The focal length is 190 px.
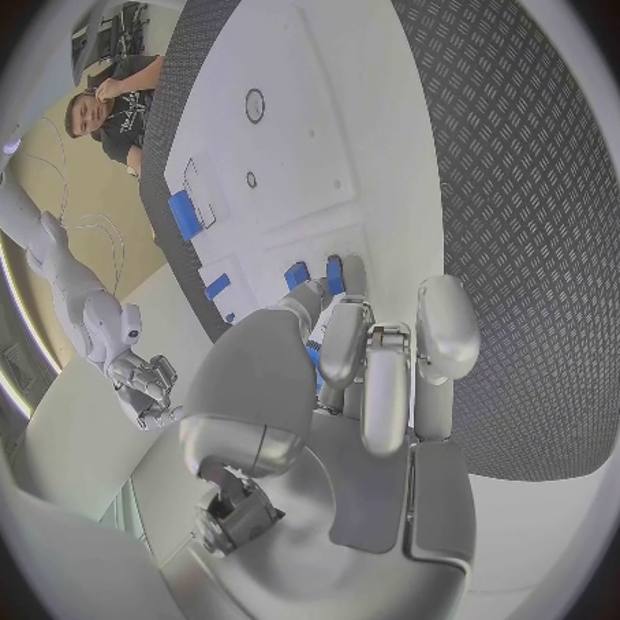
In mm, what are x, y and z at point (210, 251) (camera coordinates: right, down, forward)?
(-159, -74, 268)

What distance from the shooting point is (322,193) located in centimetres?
11.6

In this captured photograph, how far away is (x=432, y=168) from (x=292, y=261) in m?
0.123

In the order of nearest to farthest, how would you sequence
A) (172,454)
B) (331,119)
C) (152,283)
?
1. (331,119)
2. (172,454)
3. (152,283)

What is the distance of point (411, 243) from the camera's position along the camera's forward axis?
0.336 feet

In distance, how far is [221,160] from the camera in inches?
6.06

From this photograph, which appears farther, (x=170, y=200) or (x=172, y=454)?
(x=172, y=454)

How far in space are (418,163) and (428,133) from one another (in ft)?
0.049

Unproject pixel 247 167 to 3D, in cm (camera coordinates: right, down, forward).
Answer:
(-5.5, -10.0, 14.0)

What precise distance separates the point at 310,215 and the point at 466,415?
21.8cm

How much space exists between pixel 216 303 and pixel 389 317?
12.25 inches

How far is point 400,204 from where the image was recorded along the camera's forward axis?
95 mm

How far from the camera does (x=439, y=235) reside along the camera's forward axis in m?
0.091

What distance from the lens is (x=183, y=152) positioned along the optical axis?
0.189 meters

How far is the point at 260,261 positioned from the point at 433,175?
172mm

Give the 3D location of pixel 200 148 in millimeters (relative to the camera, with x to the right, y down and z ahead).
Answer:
(-131, -153, 166)

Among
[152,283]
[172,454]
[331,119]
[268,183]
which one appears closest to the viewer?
[331,119]

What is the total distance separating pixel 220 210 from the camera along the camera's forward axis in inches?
7.13

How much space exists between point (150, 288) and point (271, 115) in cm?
222.4

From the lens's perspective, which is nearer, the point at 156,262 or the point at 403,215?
the point at 403,215

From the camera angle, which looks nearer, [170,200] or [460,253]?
[460,253]

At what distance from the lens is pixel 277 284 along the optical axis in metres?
0.199

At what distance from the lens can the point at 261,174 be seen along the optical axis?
0.443ft
